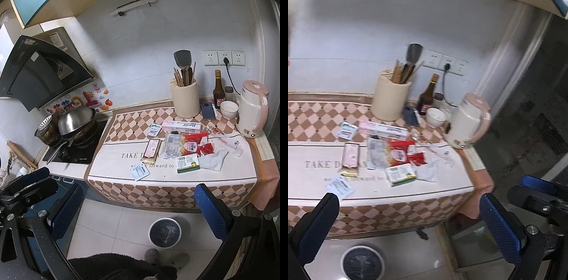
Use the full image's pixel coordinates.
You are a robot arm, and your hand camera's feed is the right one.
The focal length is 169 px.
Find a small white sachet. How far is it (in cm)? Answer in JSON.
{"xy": [339, 186], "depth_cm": 50.3}
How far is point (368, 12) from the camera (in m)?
0.519
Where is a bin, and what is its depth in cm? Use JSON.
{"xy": [363, 264], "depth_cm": 87.4}
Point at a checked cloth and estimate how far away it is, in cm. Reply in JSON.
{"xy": [303, 114], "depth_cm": 66.1}
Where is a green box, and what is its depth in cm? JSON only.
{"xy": [400, 175], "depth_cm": 58.6}
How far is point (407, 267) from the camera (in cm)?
98.7
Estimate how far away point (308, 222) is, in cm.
7.3
